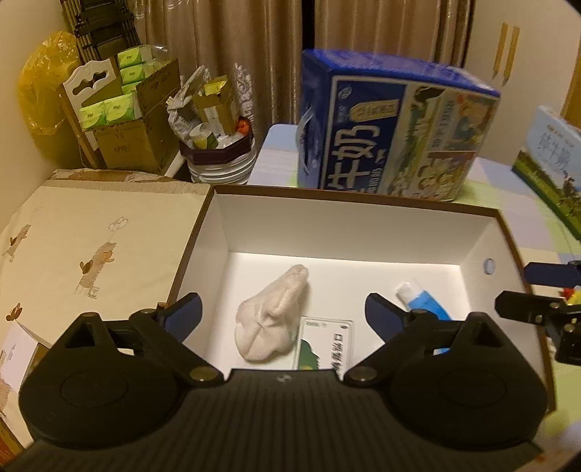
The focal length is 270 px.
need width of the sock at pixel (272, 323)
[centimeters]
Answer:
6.3 cm.
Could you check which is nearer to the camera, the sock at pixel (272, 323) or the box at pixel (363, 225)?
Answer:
The sock.
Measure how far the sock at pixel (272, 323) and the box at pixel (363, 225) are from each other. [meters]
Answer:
0.146 m.
